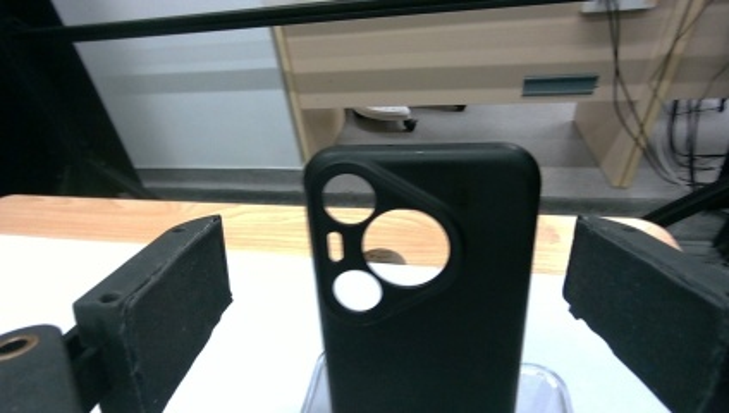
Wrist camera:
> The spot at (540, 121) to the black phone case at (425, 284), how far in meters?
1.96 m
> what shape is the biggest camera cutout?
it's round, like a circle.
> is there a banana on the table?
no, there isn't one
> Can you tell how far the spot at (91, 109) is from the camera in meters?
1.25 m
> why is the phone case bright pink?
it's not pink, it's black
